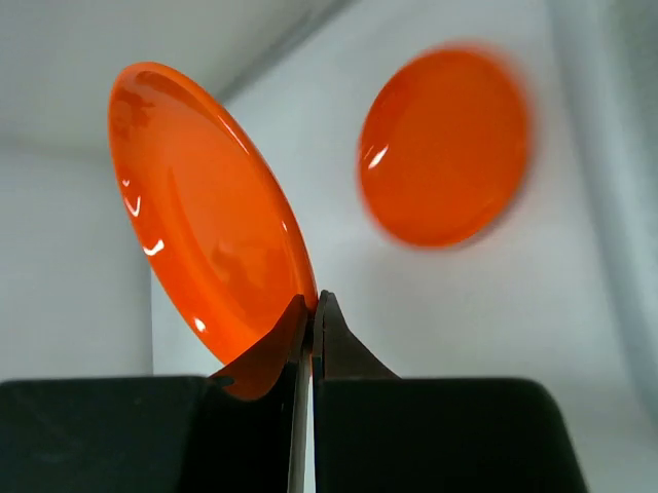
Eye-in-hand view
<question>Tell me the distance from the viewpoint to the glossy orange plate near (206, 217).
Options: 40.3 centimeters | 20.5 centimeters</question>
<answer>20.5 centimeters</answer>
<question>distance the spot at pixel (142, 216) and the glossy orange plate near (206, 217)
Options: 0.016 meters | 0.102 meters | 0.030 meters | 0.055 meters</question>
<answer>0.055 meters</answer>
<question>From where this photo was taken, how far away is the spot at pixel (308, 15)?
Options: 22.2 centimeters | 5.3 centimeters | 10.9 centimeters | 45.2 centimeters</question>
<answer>45.2 centimeters</answer>
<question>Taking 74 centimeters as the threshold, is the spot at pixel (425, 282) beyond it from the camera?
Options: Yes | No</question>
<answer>No</answer>
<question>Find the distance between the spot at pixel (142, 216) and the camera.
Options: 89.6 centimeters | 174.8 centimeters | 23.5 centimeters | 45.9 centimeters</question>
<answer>23.5 centimeters</answer>
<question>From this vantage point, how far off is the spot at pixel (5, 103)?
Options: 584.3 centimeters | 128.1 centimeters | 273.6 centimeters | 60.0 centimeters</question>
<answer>60.0 centimeters</answer>
